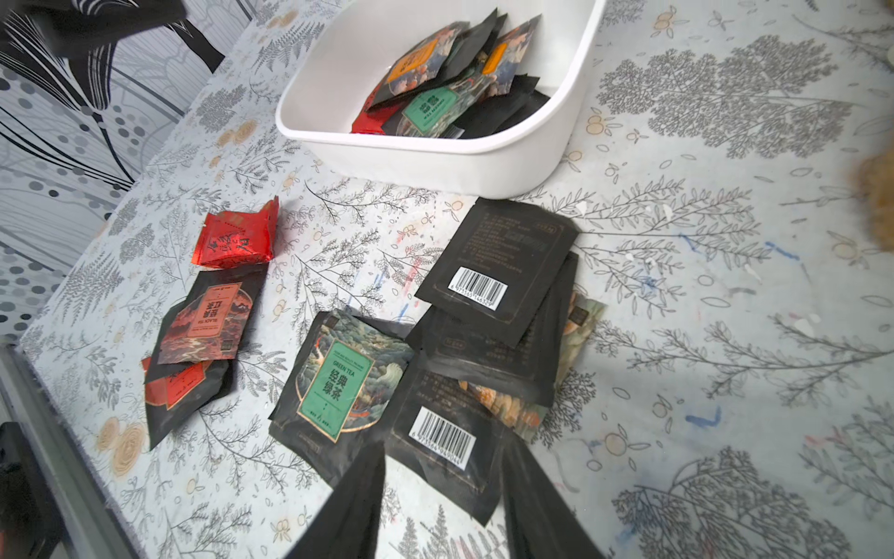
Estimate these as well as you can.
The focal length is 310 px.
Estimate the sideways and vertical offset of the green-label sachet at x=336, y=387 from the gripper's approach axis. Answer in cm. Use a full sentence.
To center the green-label sachet at x=336, y=387 on the tool axis, the gripper moves 7.1 cm to the left and 6.4 cm down.

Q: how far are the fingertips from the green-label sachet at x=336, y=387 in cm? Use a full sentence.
The distance from the fingertips to the green-label sachet at x=336, y=387 is 13.3 cm.

